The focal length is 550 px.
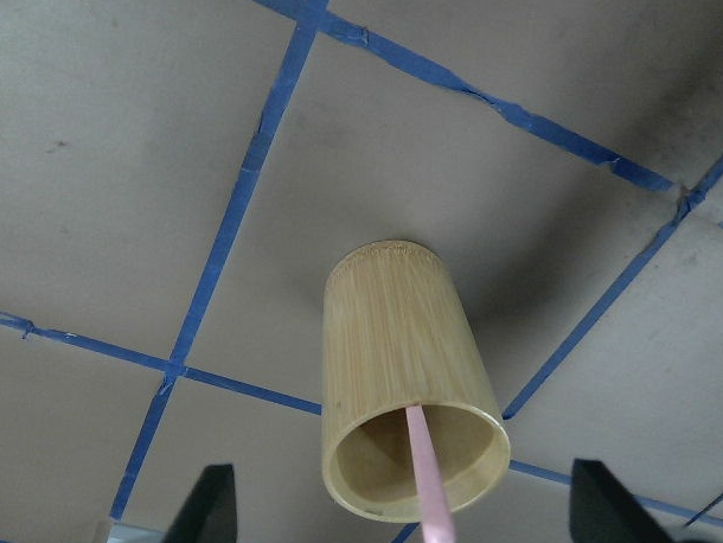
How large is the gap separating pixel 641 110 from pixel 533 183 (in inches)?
2.52

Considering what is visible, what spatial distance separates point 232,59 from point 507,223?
17.3 cm

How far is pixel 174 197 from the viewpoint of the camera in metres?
0.299

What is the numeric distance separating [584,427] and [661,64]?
0.267 m

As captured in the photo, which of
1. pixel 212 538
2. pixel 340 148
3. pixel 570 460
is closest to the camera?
pixel 212 538

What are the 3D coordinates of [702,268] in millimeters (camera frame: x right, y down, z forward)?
(213, -2, 341)

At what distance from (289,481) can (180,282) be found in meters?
0.201

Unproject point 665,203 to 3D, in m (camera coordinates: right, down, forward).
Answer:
(0.175, -0.039, 0.314)

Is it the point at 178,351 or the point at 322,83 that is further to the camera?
the point at 178,351

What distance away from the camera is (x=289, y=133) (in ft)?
0.927

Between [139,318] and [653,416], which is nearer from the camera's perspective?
[139,318]

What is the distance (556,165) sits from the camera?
11.76 inches

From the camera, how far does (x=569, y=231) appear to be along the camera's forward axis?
32.2 cm

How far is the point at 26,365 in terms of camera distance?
0.360 meters

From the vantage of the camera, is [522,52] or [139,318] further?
[139,318]

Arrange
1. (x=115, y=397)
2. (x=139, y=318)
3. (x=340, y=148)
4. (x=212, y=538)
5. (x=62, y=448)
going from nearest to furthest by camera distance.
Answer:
(x=212, y=538), (x=340, y=148), (x=139, y=318), (x=115, y=397), (x=62, y=448)

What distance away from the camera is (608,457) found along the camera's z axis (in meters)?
0.439

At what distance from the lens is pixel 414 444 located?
186 millimetres

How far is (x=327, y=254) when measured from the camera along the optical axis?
1.061 feet

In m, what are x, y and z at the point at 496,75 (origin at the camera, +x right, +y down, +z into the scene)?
(0.067, -0.097, 0.271)

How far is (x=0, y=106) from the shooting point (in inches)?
10.57

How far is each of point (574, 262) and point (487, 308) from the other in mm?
60

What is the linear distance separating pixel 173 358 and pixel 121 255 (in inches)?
3.21
